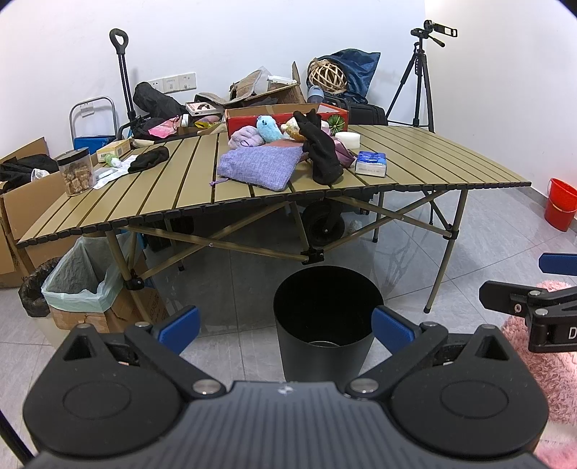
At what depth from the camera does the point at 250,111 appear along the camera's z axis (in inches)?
32.29

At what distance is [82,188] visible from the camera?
476 mm

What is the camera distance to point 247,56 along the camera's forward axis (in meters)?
1.138

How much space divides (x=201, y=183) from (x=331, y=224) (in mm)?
687

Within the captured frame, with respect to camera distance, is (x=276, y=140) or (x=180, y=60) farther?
(x=180, y=60)

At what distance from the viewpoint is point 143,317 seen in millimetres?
565

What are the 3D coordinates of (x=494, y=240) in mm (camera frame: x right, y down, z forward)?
(1089, -5, 1097)

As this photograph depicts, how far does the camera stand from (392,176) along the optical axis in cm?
44.2

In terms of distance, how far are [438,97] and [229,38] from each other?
183.7 centimetres

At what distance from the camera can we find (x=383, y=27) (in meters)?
1.134

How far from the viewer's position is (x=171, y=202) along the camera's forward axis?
387mm

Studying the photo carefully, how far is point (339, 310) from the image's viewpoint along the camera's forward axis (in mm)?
634

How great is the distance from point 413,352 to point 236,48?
1.477m

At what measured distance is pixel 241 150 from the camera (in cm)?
45.1

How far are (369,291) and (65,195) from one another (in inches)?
29.51

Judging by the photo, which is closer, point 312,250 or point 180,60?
point 312,250

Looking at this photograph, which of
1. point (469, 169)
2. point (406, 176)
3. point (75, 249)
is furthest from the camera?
point (75, 249)

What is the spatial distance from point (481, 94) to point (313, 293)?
80.93 inches

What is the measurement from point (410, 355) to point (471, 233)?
4.677 feet

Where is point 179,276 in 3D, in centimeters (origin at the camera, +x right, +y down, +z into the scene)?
(-42.0, 13.7, 98.9)

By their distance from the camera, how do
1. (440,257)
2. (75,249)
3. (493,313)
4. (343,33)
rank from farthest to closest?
(343,33) → (440,257) → (493,313) → (75,249)

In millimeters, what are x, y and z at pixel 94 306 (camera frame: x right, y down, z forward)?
(-389, 132, 432)

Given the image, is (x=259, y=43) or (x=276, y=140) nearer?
(x=276, y=140)
